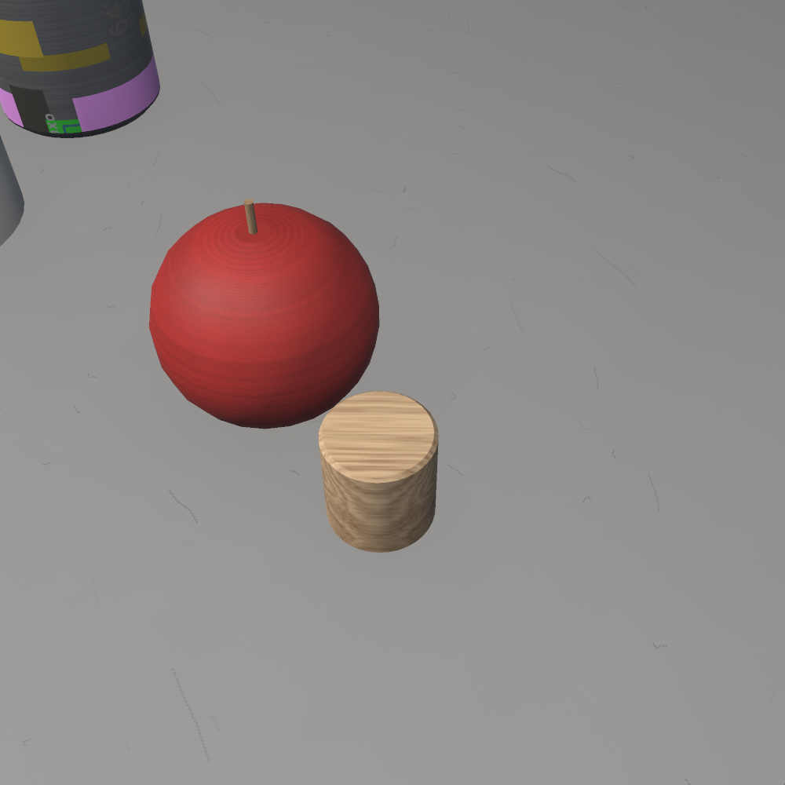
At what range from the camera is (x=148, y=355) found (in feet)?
1.022

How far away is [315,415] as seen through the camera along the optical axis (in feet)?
0.888

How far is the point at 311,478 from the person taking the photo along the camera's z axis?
0.899 ft

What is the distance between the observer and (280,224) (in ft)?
0.840

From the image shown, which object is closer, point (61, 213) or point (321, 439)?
point (321, 439)

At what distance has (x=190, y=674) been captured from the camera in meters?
0.231

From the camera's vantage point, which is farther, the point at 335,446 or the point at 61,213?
the point at 61,213

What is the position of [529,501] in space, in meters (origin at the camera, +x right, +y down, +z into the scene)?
(0.041, 0.033, 0.267)

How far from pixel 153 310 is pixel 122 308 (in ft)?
0.250

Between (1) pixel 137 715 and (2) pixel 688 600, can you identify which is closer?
(1) pixel 137 715

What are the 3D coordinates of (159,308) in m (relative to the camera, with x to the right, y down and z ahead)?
(-0.067, -0.024, 0.255)

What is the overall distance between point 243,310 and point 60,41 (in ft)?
0.678

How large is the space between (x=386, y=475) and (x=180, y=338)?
7.1 cm

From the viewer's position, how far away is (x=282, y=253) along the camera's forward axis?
248mm

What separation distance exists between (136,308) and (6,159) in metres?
0.092

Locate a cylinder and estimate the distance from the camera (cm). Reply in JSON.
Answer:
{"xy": [379, 470], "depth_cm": 23.1}

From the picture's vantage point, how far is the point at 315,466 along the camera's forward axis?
0.909 ft

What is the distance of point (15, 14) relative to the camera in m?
0.363
